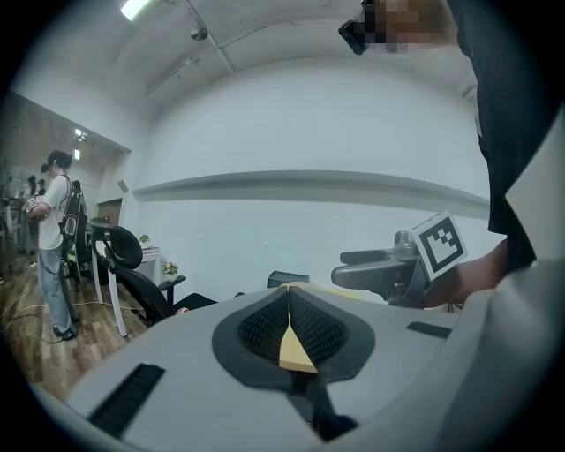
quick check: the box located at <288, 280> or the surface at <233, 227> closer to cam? The box located at <288, 280>.
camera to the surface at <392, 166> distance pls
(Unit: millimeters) 670 mm.
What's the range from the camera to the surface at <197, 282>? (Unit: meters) 1.047 m.
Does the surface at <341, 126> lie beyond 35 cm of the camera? Yep.
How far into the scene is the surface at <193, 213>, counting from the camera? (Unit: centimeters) 113.6 cm.
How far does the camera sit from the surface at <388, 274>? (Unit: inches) 5.3 in.
